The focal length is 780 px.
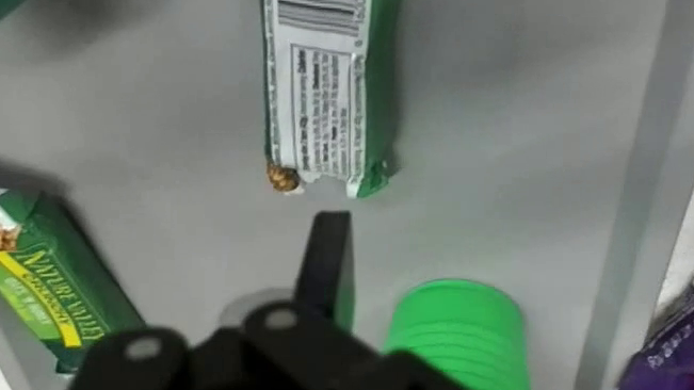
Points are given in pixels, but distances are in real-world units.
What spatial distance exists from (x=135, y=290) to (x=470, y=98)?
0.196 m

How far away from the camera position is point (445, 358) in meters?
0.296

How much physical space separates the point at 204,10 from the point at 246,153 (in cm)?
6.2

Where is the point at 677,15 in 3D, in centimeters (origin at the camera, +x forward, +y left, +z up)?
(22.9, -10.2, 5.5)

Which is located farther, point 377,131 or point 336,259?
point 377,131

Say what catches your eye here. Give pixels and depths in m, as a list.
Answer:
- cup (473, 341): 0.303 m
- green-yellow granola bar (42, 270): 0.339 m

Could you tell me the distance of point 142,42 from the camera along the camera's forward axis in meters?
0.280

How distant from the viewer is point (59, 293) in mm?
349

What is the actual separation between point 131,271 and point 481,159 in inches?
6.95

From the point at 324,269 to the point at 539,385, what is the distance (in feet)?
0.863

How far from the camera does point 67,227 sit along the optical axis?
0.341m

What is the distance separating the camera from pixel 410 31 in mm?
254

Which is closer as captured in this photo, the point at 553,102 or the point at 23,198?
the point at 553,102

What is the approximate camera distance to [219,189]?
321 millimetres

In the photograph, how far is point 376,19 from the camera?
0.778 ft

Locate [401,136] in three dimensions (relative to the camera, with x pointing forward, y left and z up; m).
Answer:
(0.284, -0.020, 0.021)

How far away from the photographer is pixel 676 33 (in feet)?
0.760
